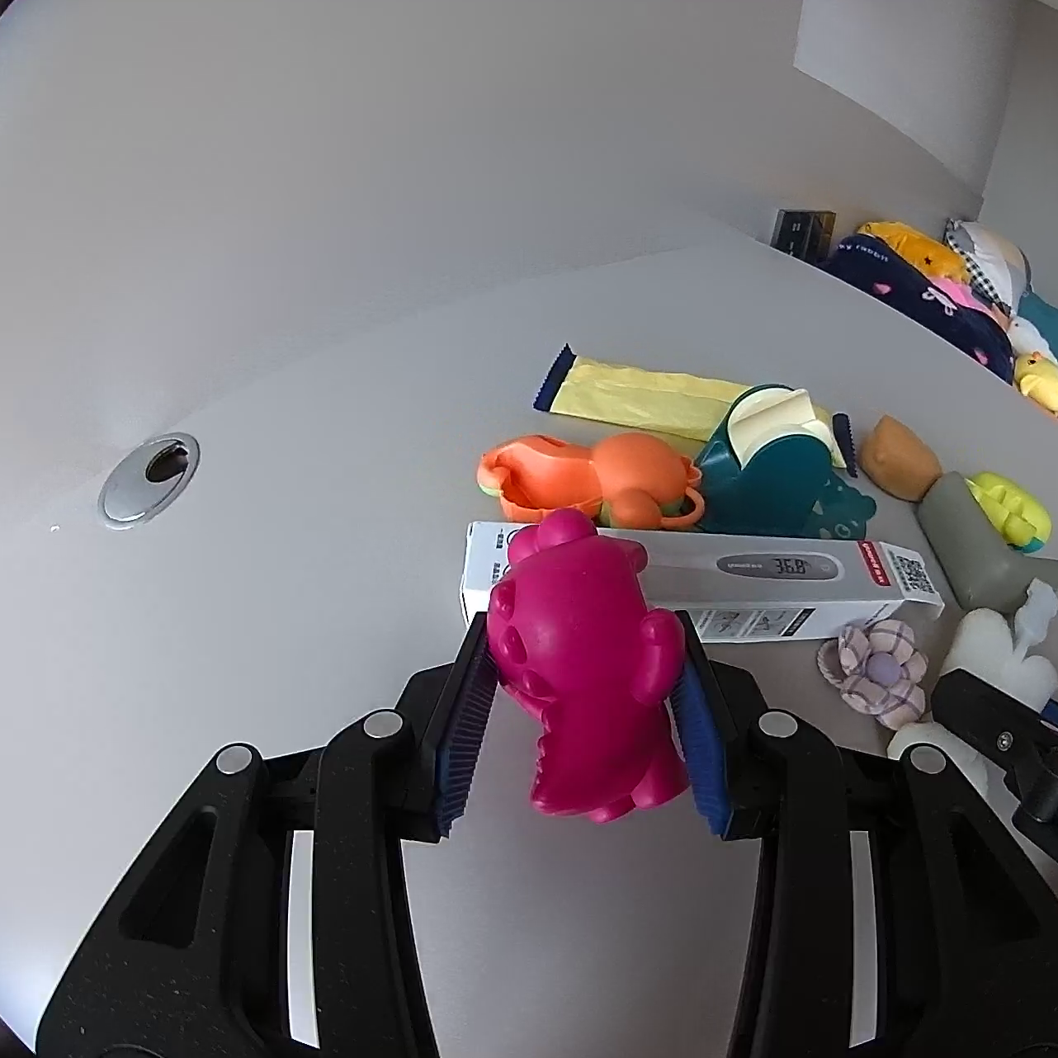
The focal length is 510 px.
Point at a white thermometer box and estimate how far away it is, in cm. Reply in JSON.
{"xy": [743, 587], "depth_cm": 14.2}
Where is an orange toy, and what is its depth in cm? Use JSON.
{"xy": [629, 483], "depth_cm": 16.4}
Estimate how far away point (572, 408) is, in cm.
22.3
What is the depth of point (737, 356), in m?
0.286
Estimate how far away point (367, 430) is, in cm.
21.2
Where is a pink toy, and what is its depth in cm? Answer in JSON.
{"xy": [583, 658], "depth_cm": 9.0}
